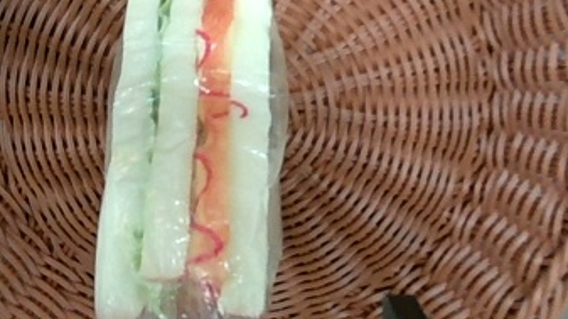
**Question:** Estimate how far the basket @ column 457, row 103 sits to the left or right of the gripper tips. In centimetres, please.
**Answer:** Right by 10.4cm

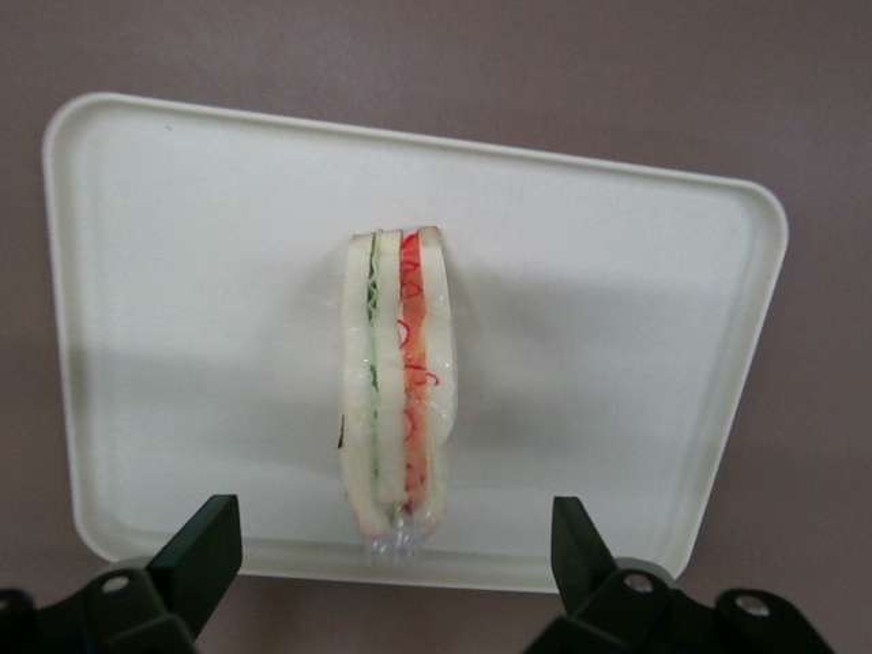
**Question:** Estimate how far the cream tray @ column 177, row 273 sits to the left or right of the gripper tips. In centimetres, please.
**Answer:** Left by 12.6cm

